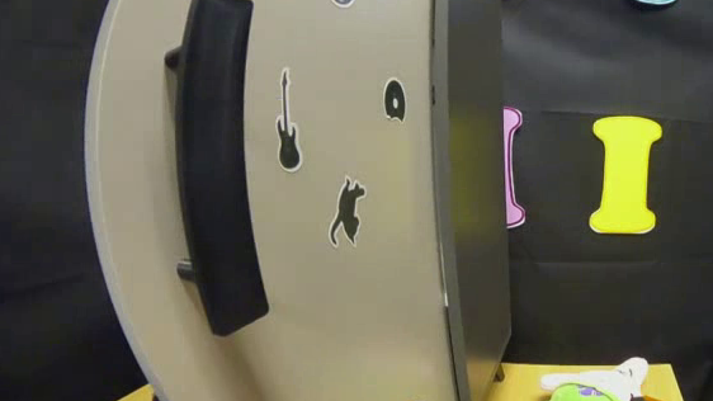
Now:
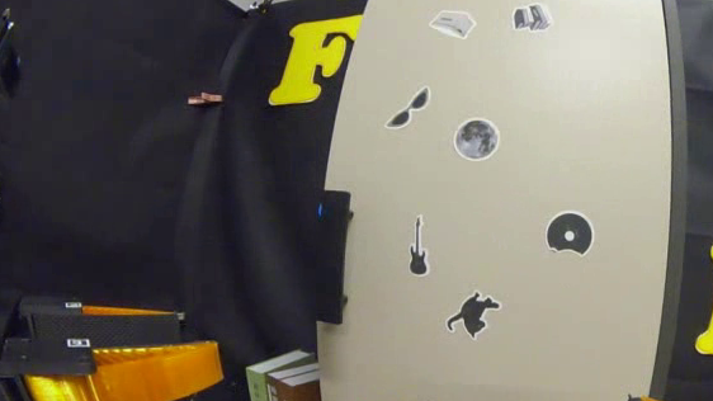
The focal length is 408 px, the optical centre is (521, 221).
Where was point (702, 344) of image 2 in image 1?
[596, 223]
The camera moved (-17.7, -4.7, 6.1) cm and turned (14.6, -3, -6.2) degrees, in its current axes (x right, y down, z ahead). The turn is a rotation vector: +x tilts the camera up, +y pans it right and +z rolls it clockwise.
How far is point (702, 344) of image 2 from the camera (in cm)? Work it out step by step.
Match in image 1: (596, 223)
Lens distortion: too large to triangulate
Depth ≈ 73.3 cm
